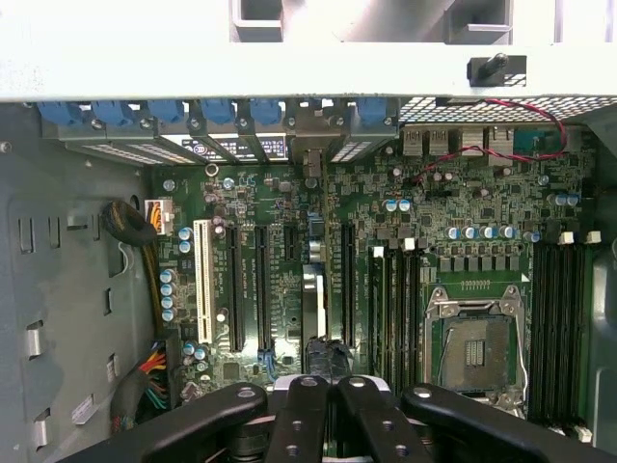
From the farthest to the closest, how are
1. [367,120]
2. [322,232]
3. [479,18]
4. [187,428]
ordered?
1. [479,18]
2. [322,232]
3. [367,120]
4. [187,428]

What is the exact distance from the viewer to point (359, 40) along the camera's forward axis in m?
0.279

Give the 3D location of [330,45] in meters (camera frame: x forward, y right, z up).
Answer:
(0.118, 0.007, 0.059)

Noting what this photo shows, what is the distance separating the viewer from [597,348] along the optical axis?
28.3 cm

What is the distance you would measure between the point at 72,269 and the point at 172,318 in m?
0.099

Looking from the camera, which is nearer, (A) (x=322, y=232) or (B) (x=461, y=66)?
(B) (x=461, y=66)

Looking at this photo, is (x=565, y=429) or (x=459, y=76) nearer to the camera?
(x=459, y=76)

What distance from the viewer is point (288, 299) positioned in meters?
0.276

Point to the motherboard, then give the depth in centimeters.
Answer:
(386, 242), 27.5 centimeters

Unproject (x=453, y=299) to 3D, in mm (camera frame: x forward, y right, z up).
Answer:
(280, 108, -47)

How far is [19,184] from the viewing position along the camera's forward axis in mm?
147

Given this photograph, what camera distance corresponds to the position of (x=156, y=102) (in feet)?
0.476

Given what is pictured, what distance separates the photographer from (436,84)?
120 mm

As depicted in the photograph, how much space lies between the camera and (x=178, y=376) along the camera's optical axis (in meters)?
0.266

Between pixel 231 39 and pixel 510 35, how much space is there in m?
0.203

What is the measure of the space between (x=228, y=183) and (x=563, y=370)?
0.288 meters

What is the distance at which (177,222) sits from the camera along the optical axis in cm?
26.9

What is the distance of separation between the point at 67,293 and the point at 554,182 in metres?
0.319

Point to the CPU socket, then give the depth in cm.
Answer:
[477,338], 28.2 cm
